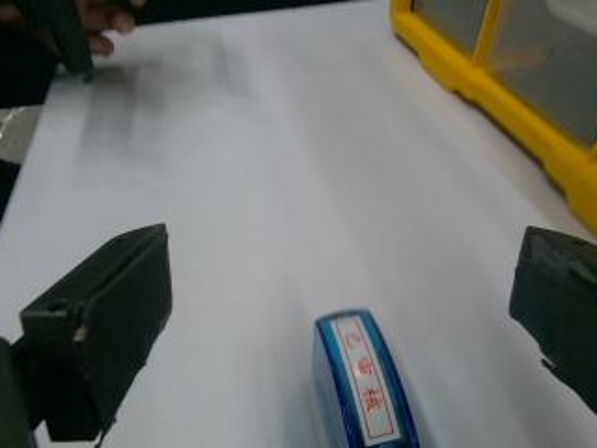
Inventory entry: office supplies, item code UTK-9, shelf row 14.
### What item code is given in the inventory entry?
UTK-9

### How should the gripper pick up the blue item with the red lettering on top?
Close the jaws gently on its two sides, keeping clear of the label on top.

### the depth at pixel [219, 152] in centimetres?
29.1 cm

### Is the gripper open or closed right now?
Open

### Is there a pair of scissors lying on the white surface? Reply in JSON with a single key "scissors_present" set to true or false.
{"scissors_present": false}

